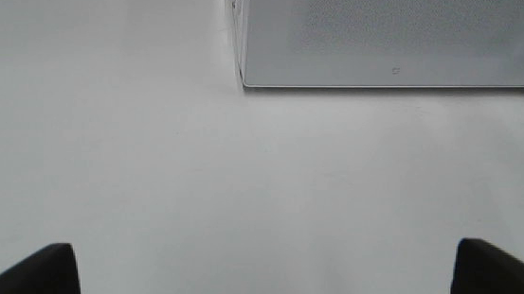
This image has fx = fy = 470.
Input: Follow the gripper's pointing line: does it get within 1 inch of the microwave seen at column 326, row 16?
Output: no
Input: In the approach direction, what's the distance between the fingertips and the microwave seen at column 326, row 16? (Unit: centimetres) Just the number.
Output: 37.9
